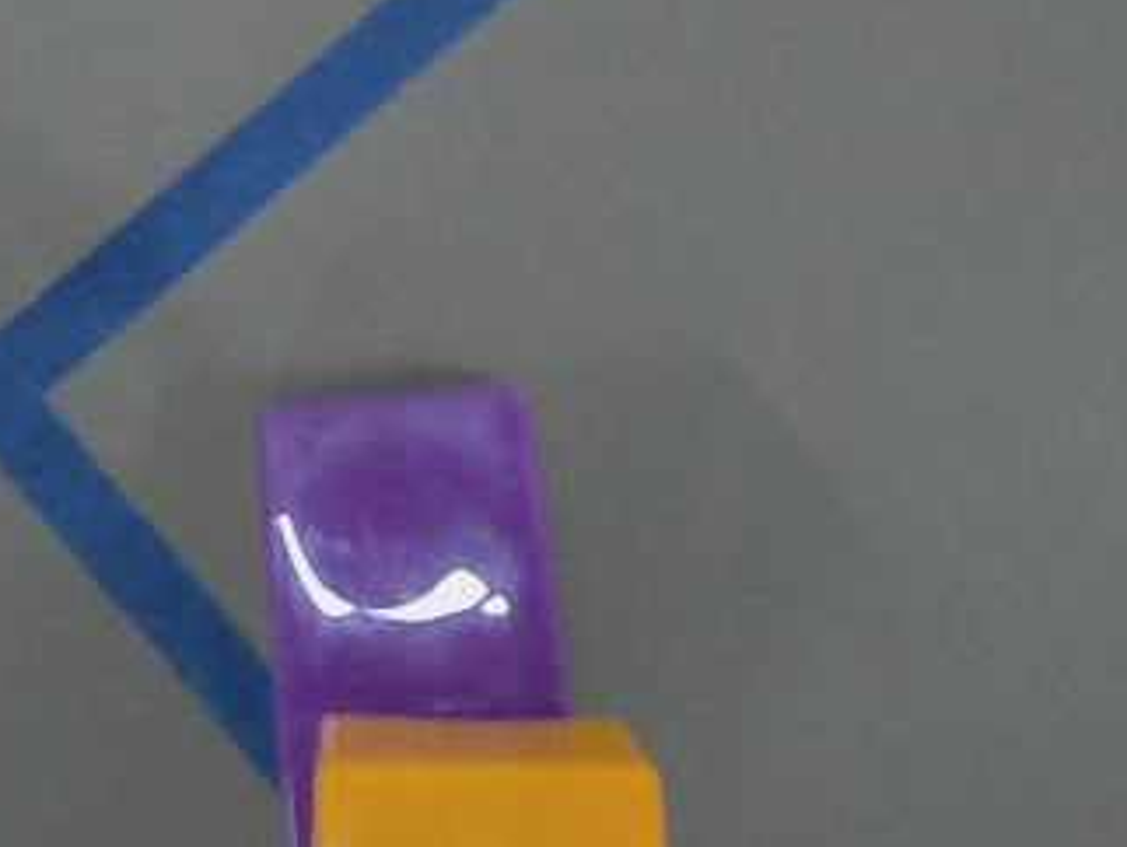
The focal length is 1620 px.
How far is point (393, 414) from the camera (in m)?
0.190
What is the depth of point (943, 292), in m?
0.203
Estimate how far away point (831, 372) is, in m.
0.202
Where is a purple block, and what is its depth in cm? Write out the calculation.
Position in the image: (407, 547)
Edge pixels: (276, 669), (558, 641)
Size in pixels = √((558 − 276)² + (669 − 641)²) = 283 px
Real size ≈ 3.3 cm
Depth = focal length × real size ÷ size in pixels = 1620 × 3.3 ÷ 283 = 18.9 cm
